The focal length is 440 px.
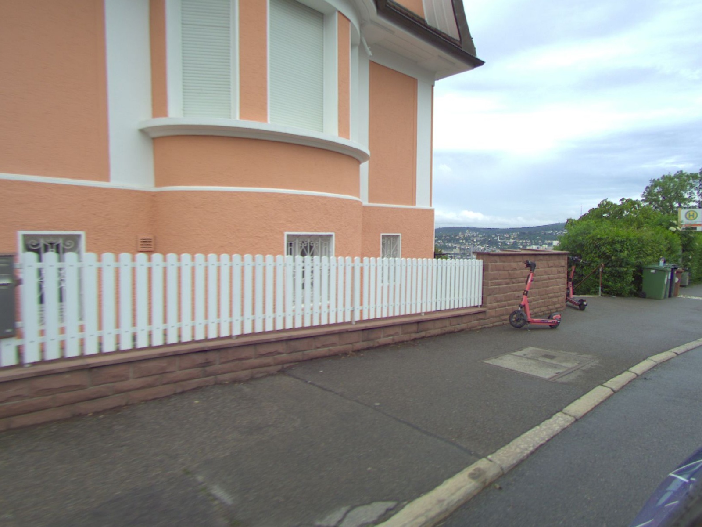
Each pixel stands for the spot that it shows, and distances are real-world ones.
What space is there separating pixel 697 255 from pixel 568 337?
57.4 feet

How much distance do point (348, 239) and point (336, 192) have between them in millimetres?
754

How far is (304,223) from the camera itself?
6.13 m

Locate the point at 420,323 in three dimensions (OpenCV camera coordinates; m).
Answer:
(1.02, 0.86, 6.54)

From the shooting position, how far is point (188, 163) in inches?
214

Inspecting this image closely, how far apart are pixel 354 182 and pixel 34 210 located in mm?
4369

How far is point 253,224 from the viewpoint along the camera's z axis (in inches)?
224

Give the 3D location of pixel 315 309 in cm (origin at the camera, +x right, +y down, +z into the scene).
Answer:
(-43, 53, 519)

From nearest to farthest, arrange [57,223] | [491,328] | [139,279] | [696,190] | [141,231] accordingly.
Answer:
[139,279] < [57,223] < [141,231] < [491,328] < [696,190]

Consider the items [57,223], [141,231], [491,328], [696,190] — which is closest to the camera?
[57,223]

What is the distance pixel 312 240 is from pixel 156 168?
2280 mm

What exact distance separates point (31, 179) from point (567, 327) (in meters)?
8.66

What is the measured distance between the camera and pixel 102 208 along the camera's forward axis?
202 inches

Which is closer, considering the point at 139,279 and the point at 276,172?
the point at 139,279

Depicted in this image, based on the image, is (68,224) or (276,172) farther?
(276,172)

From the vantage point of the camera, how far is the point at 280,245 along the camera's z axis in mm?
5891

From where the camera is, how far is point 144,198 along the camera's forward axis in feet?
18.0

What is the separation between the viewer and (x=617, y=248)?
1355 cm

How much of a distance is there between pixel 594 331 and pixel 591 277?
719 cm

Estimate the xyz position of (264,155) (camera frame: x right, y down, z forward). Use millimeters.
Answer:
(-1152, -1382, 5744)

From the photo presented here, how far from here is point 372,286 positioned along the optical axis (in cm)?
579

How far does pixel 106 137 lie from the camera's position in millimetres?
5171
